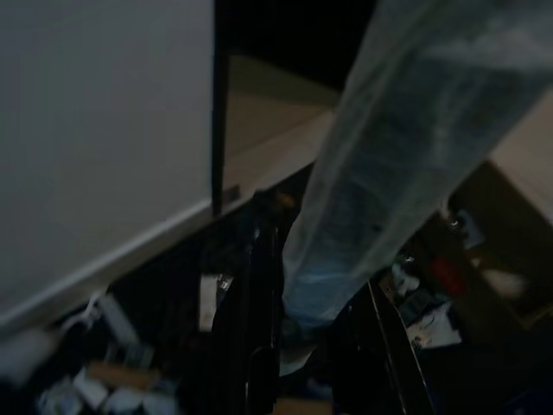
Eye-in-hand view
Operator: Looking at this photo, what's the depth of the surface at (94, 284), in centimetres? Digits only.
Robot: 53.1
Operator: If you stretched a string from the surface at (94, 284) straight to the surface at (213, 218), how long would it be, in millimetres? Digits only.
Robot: 226
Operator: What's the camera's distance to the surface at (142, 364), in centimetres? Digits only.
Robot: 48.8
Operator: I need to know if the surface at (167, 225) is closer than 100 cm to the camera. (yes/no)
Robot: Yes
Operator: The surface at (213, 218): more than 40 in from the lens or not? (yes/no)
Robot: No
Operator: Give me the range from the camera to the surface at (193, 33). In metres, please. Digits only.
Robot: 0.366
